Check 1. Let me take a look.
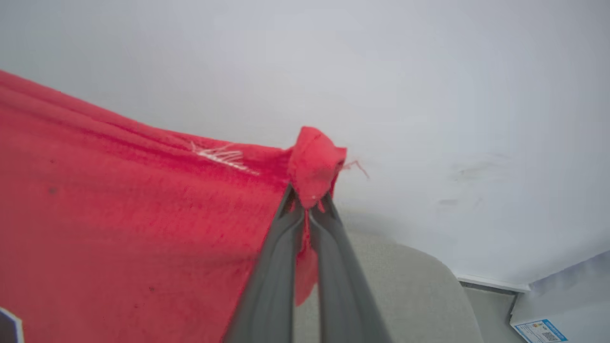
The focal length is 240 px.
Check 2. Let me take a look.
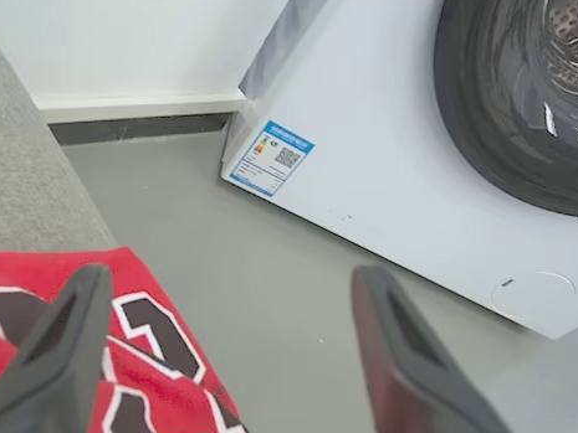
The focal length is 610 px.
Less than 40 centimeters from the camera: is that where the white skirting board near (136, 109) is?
nope
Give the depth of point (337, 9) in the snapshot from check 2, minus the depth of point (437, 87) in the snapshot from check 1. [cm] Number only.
28.2
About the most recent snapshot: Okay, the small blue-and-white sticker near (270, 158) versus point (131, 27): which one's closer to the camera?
point (131, 27)
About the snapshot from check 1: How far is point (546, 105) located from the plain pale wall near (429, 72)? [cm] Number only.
19.3
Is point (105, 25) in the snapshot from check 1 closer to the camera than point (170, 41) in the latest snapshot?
yep
